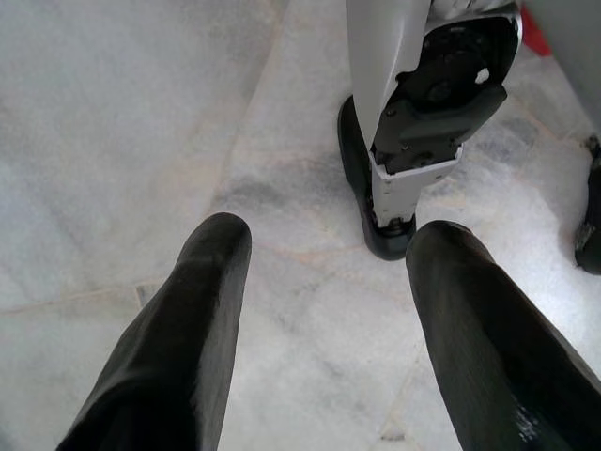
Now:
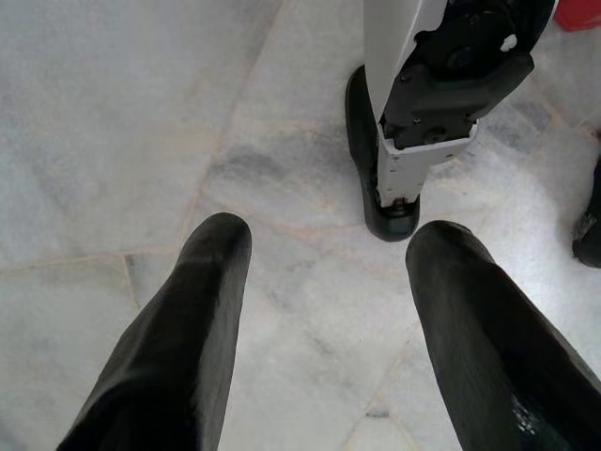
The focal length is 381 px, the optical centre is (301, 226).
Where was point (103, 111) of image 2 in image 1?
[114, 153]
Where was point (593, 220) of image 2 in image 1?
[591, 228]
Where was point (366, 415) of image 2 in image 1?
[381, 439]
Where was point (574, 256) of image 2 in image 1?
[577, 265]
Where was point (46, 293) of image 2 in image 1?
[63, 328]
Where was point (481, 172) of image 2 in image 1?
[475, 188]
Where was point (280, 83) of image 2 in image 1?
[275, 116]
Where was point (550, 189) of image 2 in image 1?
[546, 200]
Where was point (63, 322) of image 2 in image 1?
[80, 355]
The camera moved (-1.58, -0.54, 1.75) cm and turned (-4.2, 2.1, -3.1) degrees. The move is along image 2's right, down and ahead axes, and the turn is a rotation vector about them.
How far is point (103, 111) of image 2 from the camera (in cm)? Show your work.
Same point in image 1: (114, 153)
Lens distortion: small
Corrected for the turn = (114, 153) rotated by (4.2, -2.1, 3.1) degrees = (98, 111)
Shift in x = 98 - 103 = -5 px, too small to triangulate
Depth by eye ~ 44.6 cm
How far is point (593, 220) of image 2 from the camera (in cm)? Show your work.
Same point in image 1: (591, 228)
Lens distortion: small
Corrected for the turn = (591, 228) rotated by (4.2, -2.1, 3.1) degrees = (570, 215)
Shift in x = 570 - 593 = -23 px
Pixels from centre = 570 - 301 = 269 px
Depth = (focal length * move right - pixels from centre * move ahead) / shift = (381 * (-1.58) - 269 * 1.75) / (-23) = (-601.98 - 470.75) / (-23) = -1072.73 / (-23) = 46.6 cm
